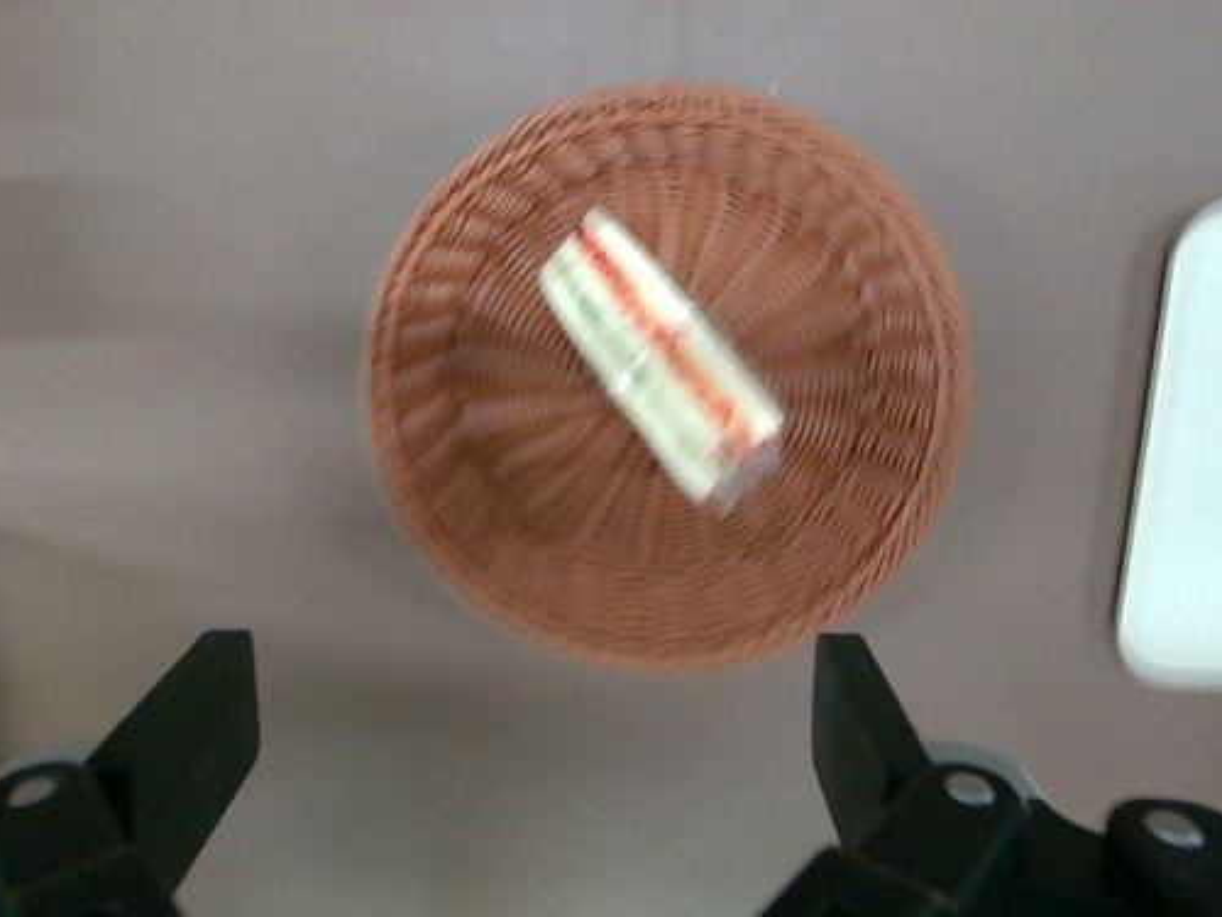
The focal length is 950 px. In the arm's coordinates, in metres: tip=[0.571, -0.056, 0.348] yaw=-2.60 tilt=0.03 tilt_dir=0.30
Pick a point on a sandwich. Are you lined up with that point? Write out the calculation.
Sandwich: at (658, 358)
Where the gripper would land: (600, 365)
Gap right in the picture ~ 0.026 m
Gap up in the picture ~ 0.004 m
Picture right, in the arm's axes = (cos(yaw), sin(yaw)) = (cos(-2.60), sin(-2.60)) = (-0.857, -0.516)
Picture up, in the arm's axes = (-sin(yaw), cos(yaw)) = (0.516, -0.857)
Move = gap right * picture right + gap up * picture up = 0.026 * (-0.857, -0.516) + 0.004 * (0.516, -0.857) = (-0.020, -0.017) m
New position = tip + move = (0.571, -0.056) + (-0.020, -0.017) = (0.551, -0.073) m
Distance to move = sqrt((-0.020)**2 + (-0.017)**2) = 0.026 m
Lined up (within 0.02 m)? 0.026 >= 0.02, so no
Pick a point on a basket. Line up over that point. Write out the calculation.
Basket: at (411, 456)
Where the gripper would land: (600, 365)
Gap right in the picture ~ -0.097 m
Gap up in the picture ~ -0.053 m
Picture right, in the arm's axes = (cos(yaw), sin(yaw)) = (cos(-2.60), sin(-2.60)) = (-0.857, -0.516)
Picture up, in the arm's axes = (-sin(yaw), cos(yaw)) = (0.516, -0.857)
Move = gap right * picture right + gap up * picture up = -0.097 * (-0.857, -0.516) + (-0.053) * (0.516, -0.857) = (0.056, 0.095) m
New position = tip + move = (0.571, -0.056) + (0.056, 0.095) = (0.627, 0.039) m
Distance to move = sqrt(0.056**2 + 0.095**2) = 0.110 m
Lined up before moving (within 0.02 m)? 0.110 >= 0.02, so no
